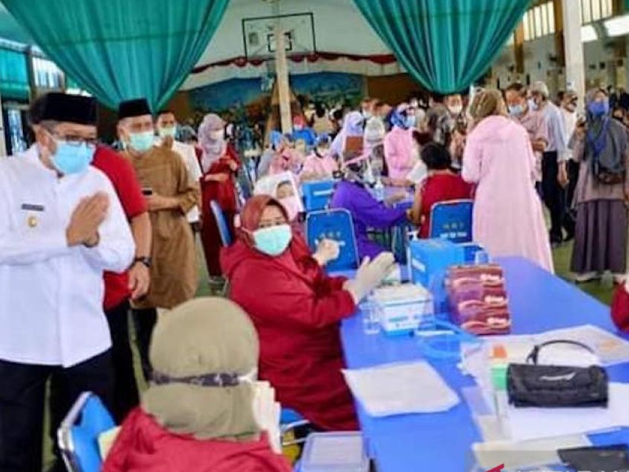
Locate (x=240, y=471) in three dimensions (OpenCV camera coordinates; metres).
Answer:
(-0.12, 0.37, 1.35)

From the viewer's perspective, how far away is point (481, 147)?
4703mm

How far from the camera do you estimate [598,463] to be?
1478 millimetres

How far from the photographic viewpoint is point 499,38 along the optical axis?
7.40 m

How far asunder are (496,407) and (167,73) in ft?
20.0

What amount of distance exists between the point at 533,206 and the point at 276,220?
2327mm

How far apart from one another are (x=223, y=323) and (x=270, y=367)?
51.8 inches

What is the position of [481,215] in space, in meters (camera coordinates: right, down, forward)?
(0.92, -0.11, 4.72)

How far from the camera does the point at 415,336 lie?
248cm

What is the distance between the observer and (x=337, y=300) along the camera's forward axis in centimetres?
268

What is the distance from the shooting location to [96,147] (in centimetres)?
292

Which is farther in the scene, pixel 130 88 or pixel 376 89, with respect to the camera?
pixel 376 89

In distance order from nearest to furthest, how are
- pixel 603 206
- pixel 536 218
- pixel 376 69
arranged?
pixel 536 218 → pixel 603 206 → pixel 376 69

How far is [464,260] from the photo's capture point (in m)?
2.81

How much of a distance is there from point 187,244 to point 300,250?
1.57 meters

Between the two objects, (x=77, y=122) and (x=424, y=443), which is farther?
(x=77, y=122)

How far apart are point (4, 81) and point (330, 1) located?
6928 mm

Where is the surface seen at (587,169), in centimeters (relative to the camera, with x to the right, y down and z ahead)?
(185, -45, 579)

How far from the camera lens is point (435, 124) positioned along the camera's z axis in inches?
269

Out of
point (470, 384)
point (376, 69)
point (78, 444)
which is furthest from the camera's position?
point (376, 69)

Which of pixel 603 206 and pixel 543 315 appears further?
pixel 603 206

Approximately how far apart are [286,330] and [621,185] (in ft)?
12.5

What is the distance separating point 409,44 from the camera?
749cm
